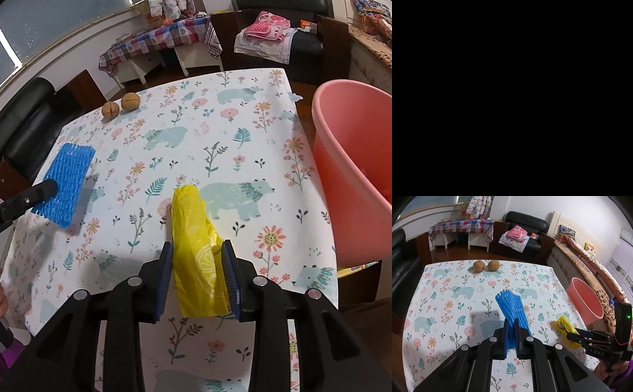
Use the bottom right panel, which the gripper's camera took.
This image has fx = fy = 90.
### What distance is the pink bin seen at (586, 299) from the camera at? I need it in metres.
0.383 metres

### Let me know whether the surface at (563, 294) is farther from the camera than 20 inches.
No

